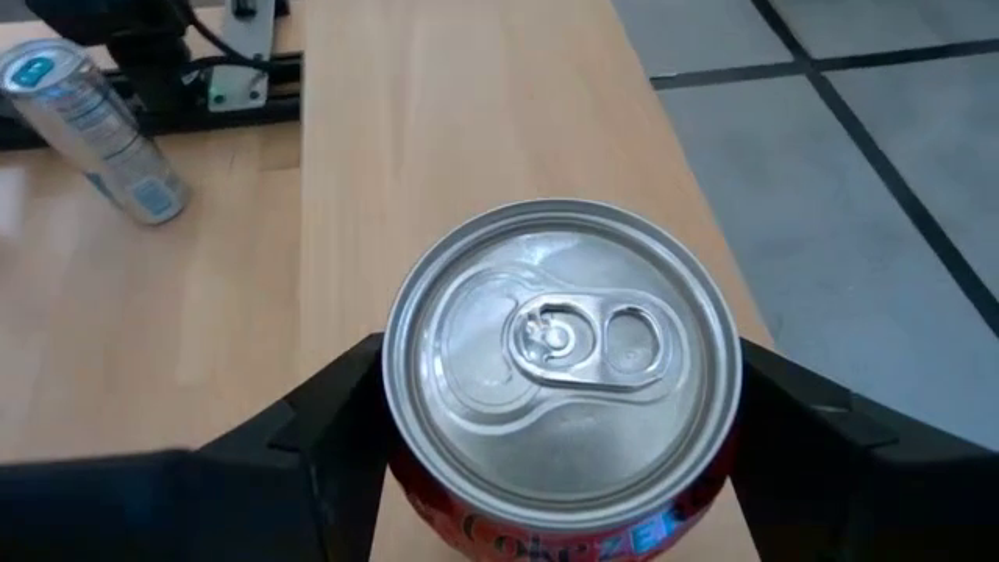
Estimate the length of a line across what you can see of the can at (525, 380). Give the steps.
Real size ~ 5.5 cm
Edge pixels: (384, 380), (740, 380)
Size in the image = 740 - 384 = 356 px
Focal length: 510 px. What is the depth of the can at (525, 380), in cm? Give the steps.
Distance from the camera = focal length * real size / size in the image = 510 * 5.5 / 356 = 7.9 cm
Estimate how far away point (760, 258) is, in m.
1.425
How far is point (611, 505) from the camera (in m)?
0.071
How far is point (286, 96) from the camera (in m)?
0.476
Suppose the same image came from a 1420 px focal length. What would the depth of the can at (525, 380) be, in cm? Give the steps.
Distance from the camera = focal length * real size / size in the image = 1420 * 5.5 / 356 = 21.9 cm
